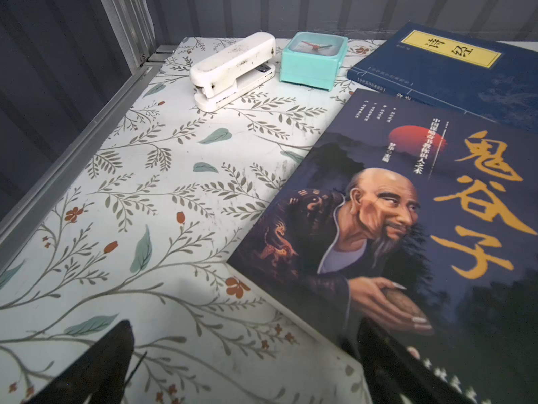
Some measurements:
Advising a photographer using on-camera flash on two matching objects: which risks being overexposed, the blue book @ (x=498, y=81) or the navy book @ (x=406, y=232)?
the navy book
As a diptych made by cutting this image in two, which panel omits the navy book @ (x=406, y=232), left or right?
left
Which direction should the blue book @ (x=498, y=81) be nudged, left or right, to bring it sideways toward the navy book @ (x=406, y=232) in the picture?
left
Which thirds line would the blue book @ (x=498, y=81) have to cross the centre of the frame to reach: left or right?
left
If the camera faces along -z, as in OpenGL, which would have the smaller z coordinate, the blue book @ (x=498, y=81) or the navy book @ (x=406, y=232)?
the blue book
